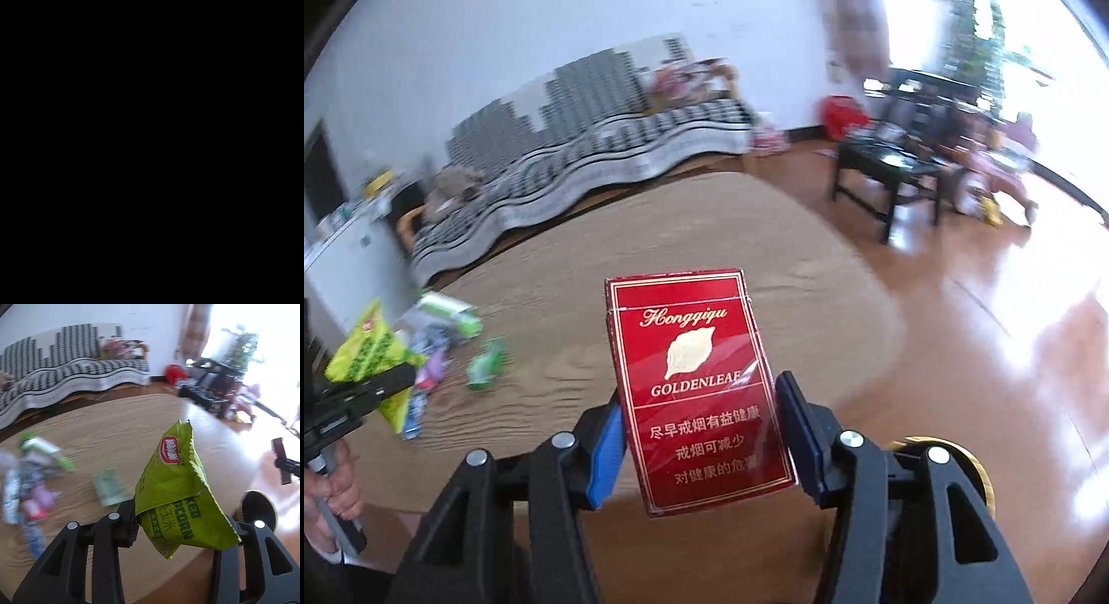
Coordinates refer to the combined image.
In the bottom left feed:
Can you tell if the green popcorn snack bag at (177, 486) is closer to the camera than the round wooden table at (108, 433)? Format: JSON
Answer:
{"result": true}
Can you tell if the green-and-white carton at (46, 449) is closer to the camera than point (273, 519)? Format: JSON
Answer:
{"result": true}
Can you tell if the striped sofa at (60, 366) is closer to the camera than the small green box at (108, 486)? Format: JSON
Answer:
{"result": false}
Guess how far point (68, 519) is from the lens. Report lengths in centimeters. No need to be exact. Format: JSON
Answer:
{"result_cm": 20}
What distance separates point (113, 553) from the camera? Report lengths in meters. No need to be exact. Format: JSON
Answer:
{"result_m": 0.05}
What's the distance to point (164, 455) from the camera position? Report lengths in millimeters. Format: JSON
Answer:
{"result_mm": 82}
